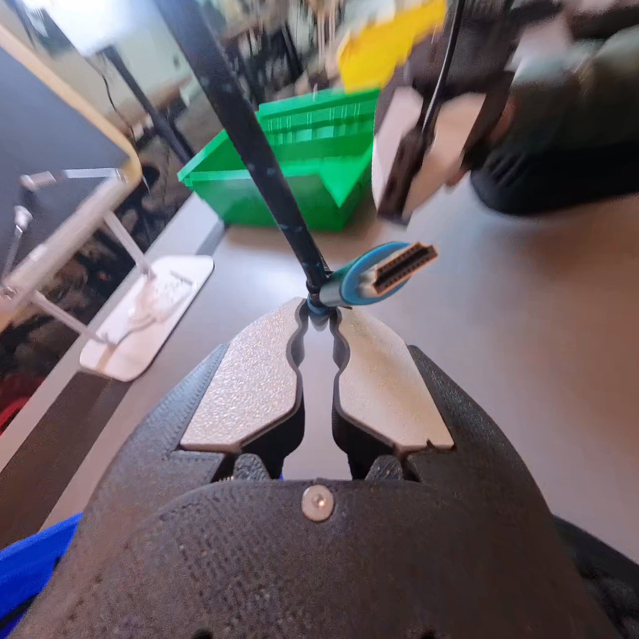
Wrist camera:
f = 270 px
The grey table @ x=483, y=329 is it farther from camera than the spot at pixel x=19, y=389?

no

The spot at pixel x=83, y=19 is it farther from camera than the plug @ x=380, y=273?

yes

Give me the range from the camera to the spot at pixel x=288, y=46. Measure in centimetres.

322.8 cm

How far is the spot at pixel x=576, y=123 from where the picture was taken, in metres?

0.264 m

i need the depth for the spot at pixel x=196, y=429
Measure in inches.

2.6 in

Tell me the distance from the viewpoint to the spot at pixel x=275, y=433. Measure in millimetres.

68 mm

